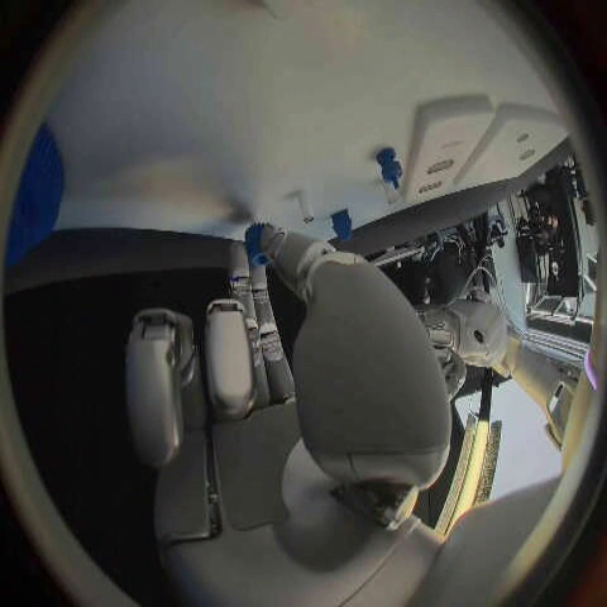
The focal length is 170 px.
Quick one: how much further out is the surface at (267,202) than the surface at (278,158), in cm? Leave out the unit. 3.9
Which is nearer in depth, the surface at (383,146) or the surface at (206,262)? surface at (383,146)
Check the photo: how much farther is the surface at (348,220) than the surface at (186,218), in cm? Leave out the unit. 7.4
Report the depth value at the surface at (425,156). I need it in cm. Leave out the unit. 8.2
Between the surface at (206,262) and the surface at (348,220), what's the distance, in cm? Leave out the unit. 17.5
